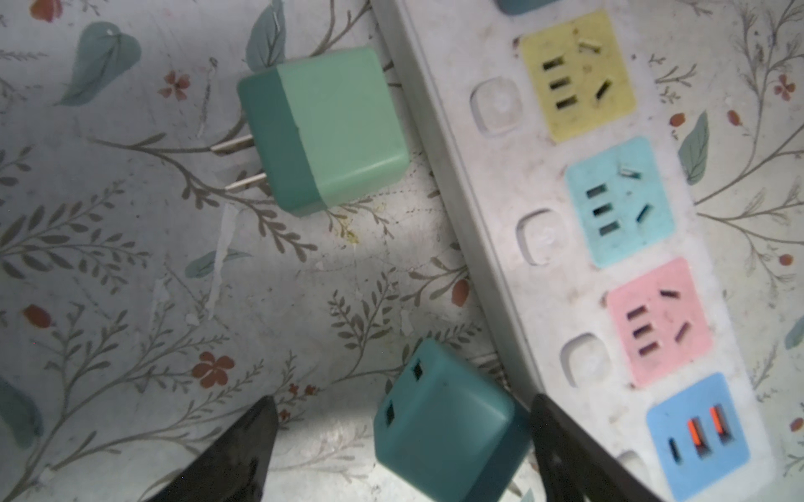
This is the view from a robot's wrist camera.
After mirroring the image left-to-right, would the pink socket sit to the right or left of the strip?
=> Left.
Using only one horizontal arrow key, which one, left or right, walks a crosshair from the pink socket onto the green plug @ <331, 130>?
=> Left.
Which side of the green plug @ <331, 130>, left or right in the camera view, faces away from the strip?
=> Left.
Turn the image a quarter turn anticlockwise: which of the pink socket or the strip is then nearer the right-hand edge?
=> The pink socket.
